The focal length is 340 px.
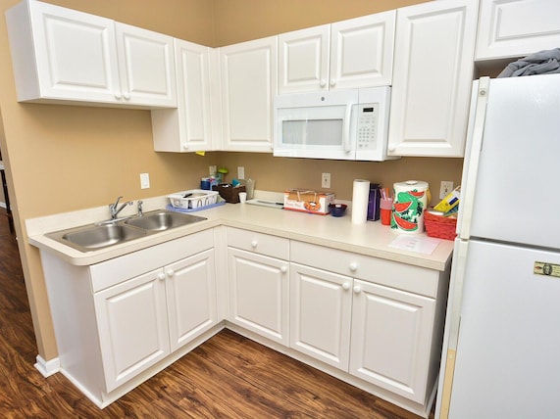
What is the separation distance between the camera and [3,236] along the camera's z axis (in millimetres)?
4790

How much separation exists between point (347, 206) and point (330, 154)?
495 mm

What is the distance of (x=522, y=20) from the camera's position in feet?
5.01

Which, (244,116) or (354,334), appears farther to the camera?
(244,116)

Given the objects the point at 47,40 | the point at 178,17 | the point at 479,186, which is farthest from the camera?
the point at 178,17

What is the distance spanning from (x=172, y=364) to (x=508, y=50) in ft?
8.43

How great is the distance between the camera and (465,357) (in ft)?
4.99

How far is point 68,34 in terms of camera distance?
173 cm

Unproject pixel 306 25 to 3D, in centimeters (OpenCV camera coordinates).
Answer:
(19, -132, 242)

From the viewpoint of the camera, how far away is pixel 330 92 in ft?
6.64

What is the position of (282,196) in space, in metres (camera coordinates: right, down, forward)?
(0.02, -0.11, 2.78)

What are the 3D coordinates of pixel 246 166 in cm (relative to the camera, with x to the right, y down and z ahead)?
(-30, -38, 298)

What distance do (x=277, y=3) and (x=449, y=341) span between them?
249cm

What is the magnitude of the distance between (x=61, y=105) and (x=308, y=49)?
1539 millimetres

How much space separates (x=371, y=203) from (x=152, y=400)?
5.79ft

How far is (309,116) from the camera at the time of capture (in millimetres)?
2124

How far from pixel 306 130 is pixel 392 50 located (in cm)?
66

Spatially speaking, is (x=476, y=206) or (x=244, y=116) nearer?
(x=476, y=206)

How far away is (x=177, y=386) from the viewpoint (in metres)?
2.03

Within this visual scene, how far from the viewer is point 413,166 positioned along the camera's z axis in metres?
2.16

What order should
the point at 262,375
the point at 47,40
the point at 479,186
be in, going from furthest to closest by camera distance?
the point at 262,375, the point at 47,40, the point at 479,186

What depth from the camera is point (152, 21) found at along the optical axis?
2445 millimetres

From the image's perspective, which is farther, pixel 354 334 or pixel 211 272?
pixel 211 272
